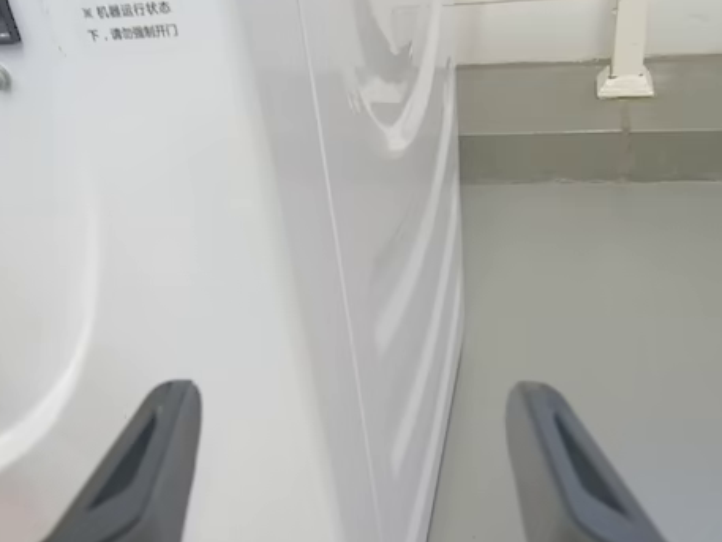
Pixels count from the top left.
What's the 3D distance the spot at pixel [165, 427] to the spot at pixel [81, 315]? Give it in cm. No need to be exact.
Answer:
It comes to 22cm.
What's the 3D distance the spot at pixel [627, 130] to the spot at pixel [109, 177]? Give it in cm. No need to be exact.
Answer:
It comes to 74cm.
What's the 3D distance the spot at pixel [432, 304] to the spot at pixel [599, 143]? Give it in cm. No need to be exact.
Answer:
It comes to 46cm.
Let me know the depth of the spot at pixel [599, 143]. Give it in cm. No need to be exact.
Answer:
It's roughly 87cm from the lens.
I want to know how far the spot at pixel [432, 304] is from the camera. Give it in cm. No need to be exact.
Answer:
Estimated at 50cm.
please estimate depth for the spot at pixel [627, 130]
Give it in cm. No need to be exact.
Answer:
Estimated at 86cm.
